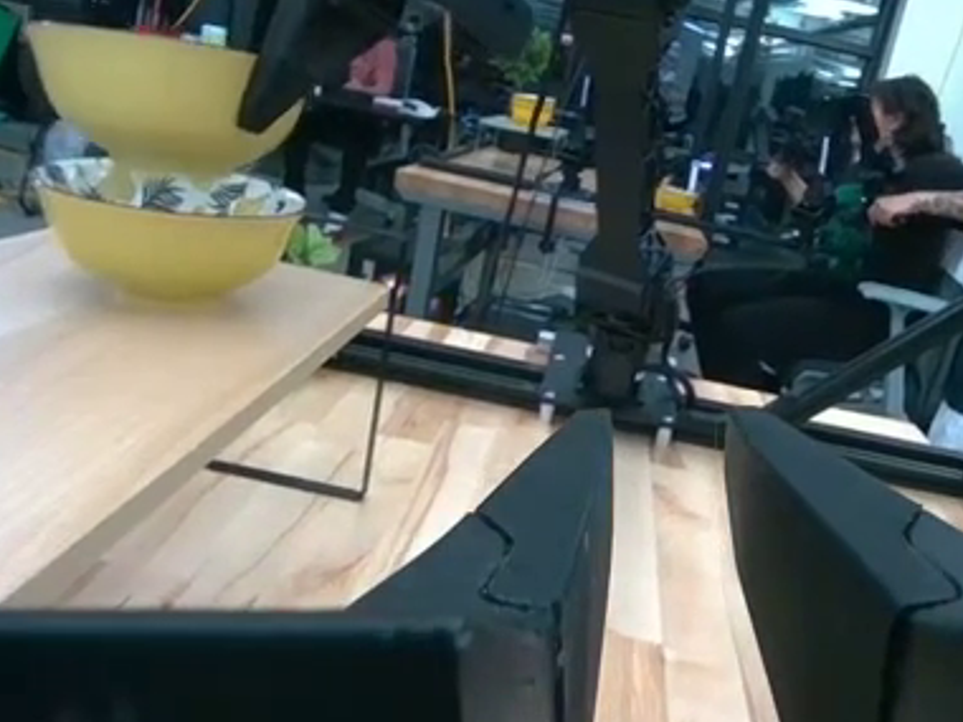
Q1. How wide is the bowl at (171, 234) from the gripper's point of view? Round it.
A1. My estimate is 0.06 meters.

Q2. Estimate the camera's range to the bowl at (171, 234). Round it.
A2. It's roughly 0.36 meters from the lens.

